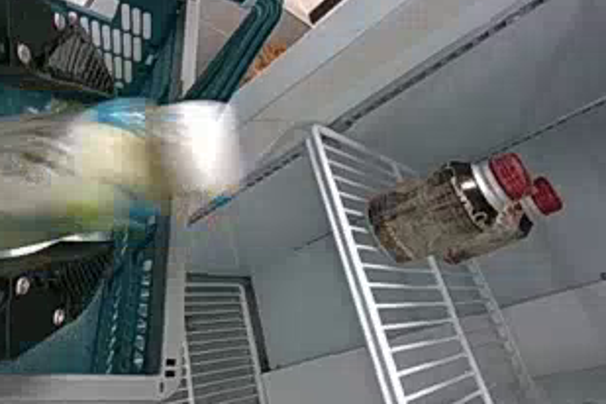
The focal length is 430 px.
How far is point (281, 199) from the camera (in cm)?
57.2
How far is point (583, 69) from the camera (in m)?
0.442
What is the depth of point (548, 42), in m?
0.383
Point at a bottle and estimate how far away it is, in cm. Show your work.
Position in the image: (438, 210)
Edge pixels: (380, 240), (523, 169)
Apparent span = √((523 − 380)² + (240 − 169)²) = 160 px
Real span ≈ 12.5 cm
Depth = focal length × real span ÷ apparent span = 430 × 12.5 ÷ 160 = 33.6 cm
